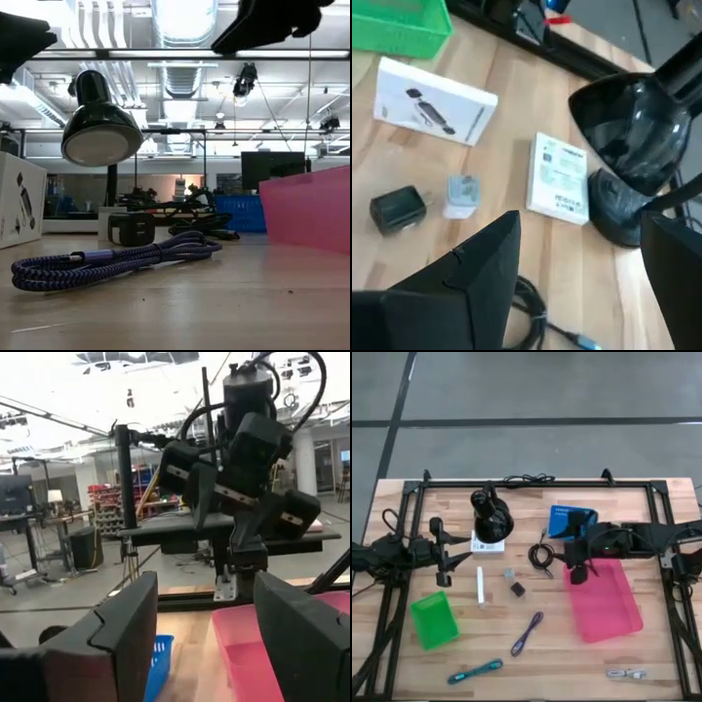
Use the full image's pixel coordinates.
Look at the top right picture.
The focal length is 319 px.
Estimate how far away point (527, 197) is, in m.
0.392
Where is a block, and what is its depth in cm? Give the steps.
Pixel: (399, 206)
Endpoints: (390, 192), (405, 227)
Size in the image = sqrt((405 - 390)**2 + (227 - 192)**2) = 38 px
True size ~ 3.4 cm
Depth = focal length * true size / size in the image = 319 * 3.4 / 38 = 28.5 cm
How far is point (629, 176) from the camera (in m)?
0.285
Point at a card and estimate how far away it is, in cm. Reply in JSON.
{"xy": [560, 177], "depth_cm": 41.9}
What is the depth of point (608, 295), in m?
0.382
